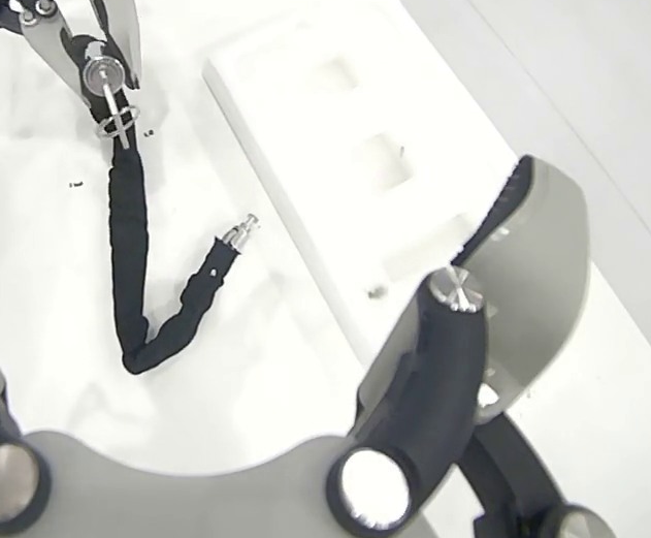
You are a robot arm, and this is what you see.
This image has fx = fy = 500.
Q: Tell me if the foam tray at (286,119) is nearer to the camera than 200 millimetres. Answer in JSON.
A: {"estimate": false}
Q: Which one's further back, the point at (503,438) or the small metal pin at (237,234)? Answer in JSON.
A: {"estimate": "small metal pin at (237,234)"}
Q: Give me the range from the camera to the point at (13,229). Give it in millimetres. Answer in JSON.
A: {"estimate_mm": 392}
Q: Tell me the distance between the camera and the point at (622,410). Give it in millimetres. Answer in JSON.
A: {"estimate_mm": 538}
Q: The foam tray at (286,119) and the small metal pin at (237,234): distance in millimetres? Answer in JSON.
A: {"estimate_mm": 114}
